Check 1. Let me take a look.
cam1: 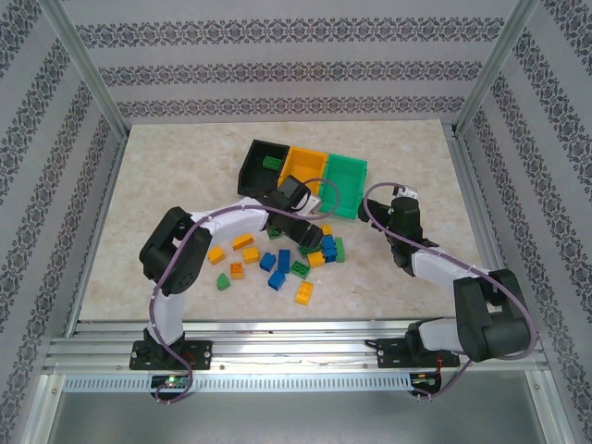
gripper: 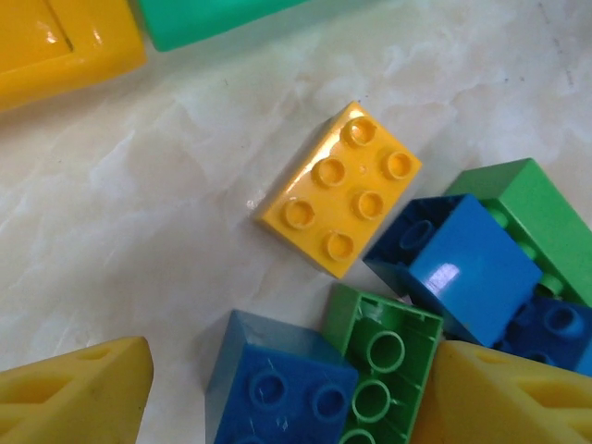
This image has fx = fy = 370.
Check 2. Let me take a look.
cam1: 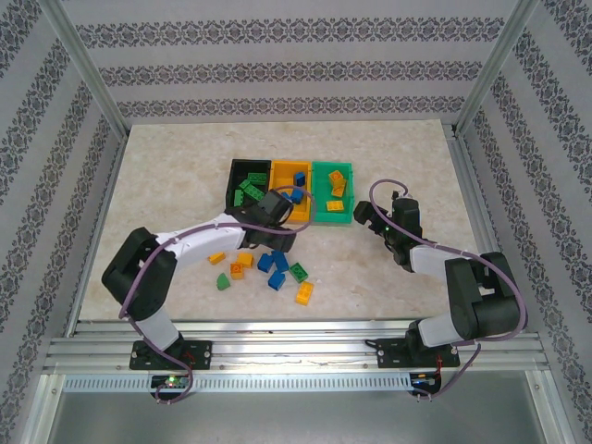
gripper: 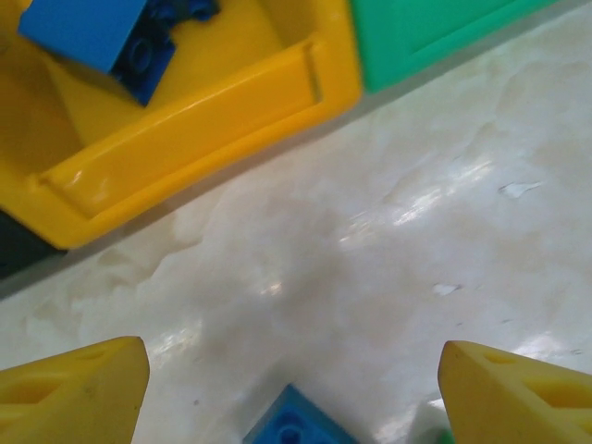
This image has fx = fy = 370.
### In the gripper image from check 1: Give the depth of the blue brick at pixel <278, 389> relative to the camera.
90mm.

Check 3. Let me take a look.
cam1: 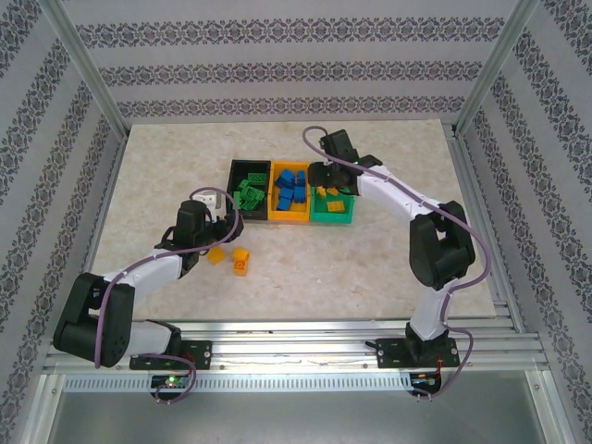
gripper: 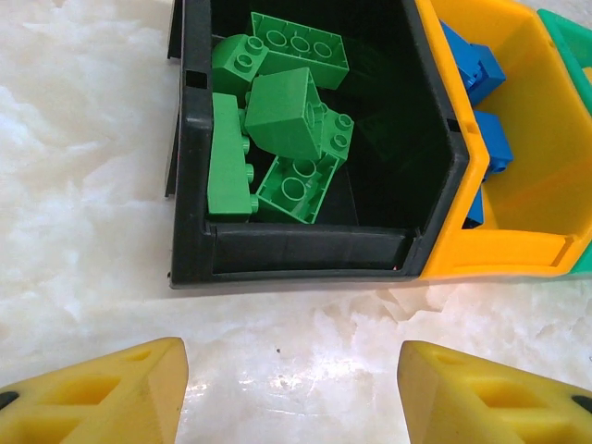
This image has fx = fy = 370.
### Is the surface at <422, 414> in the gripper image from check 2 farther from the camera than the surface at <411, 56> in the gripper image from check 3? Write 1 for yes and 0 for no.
0

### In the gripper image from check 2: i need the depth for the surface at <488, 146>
155mm.

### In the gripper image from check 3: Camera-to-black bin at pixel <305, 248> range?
154mm.

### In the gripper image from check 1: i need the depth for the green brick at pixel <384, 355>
119mm.

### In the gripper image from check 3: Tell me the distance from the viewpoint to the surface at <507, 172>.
259mm.

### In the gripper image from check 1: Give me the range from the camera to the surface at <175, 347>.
120mm.

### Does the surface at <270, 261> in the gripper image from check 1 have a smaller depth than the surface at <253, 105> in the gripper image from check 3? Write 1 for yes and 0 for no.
1

